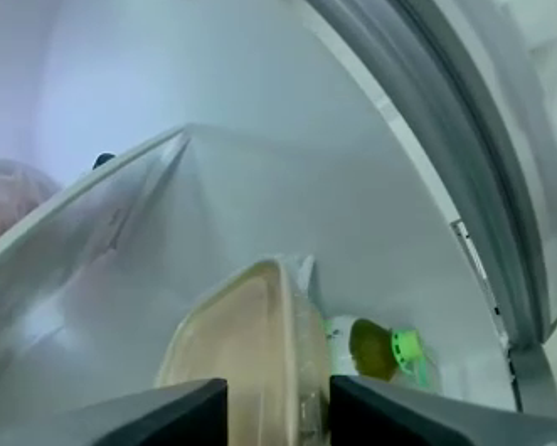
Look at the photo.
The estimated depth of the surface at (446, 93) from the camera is 169 mm.
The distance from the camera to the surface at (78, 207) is 168 mm.
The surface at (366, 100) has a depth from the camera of 199 mm.
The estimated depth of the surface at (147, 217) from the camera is 326 mm.
